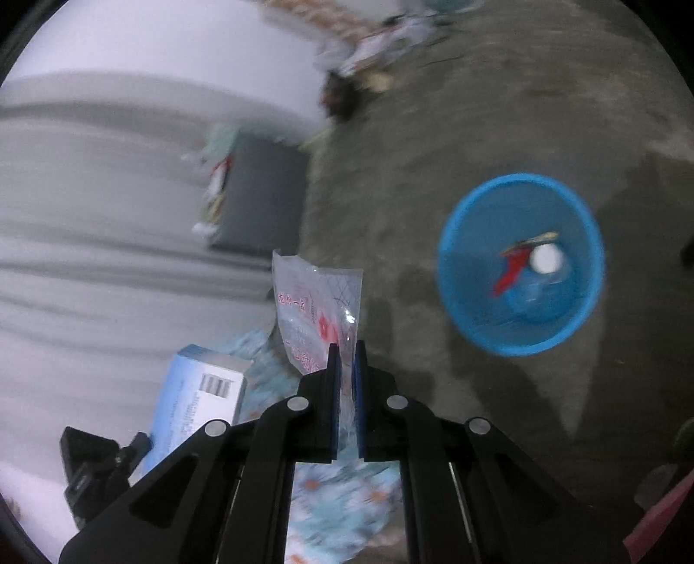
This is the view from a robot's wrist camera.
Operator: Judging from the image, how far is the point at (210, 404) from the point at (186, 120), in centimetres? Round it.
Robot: around 154 centimetres
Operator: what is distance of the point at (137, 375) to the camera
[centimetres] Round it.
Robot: around 97 centimetres
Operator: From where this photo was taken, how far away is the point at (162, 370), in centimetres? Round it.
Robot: around 106 centimetres
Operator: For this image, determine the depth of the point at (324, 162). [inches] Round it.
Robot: around 45 inches
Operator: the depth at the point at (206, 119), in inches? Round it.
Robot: around 40 inches
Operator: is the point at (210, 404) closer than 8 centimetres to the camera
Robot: no
